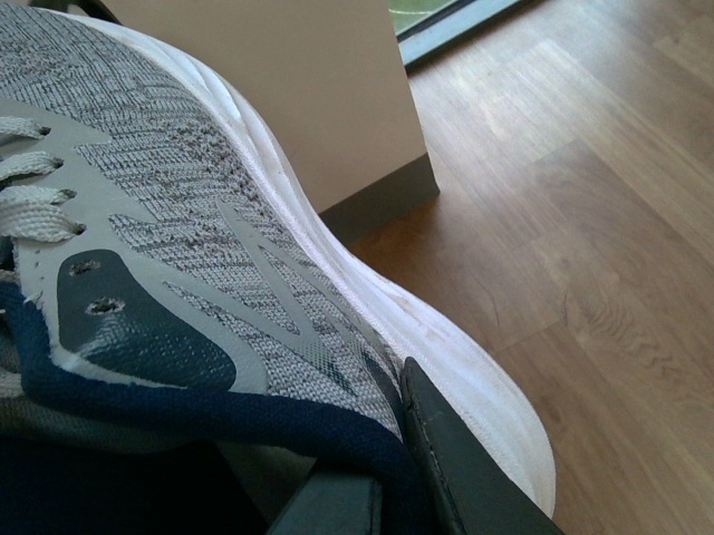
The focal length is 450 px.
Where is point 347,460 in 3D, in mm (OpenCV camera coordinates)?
(-1, 27, 64)

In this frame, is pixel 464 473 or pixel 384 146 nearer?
pixel 464 473

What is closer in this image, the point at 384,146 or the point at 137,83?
the point at 137,83

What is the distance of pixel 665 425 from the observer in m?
0.49

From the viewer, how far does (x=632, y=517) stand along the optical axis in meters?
0.46

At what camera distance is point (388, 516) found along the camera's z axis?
6.7 cm

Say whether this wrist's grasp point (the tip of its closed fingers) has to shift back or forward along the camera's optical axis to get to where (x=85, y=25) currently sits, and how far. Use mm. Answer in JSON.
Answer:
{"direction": "forward", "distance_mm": 51}

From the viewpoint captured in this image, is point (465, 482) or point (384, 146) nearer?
point (465, 482)

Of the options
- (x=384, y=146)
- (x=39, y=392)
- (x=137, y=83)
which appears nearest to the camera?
(x=39, y=392)

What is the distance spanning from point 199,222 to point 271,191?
0.137ft

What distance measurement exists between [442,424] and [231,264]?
50 millimetres

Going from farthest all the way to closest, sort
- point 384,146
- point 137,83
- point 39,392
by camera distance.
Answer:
point 384,146 > point 137,83 > point 39,392

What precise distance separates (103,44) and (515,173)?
0.63 m

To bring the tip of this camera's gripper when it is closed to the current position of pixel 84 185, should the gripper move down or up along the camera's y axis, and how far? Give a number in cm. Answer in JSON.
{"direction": "up", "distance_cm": 4.2}

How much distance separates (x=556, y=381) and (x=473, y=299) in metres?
0.14

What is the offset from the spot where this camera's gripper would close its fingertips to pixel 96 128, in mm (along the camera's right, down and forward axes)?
(-78, -61, 17)

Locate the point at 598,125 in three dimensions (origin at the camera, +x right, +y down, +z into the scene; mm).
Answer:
(371, -227, 678)

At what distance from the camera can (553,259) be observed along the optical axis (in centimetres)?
59.9

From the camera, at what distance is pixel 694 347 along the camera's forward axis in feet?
1.67

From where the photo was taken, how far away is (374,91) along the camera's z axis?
55.5cm

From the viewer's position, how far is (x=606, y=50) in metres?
0.74

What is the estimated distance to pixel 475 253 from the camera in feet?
2.08

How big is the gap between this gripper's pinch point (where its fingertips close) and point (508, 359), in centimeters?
50.2

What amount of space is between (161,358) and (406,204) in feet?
2.33

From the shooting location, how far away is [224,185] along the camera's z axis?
0.12 meters

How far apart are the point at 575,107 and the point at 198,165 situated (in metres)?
0.74

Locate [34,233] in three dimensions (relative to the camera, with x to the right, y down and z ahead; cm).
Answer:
(-6.1, -0.7, 8.3)
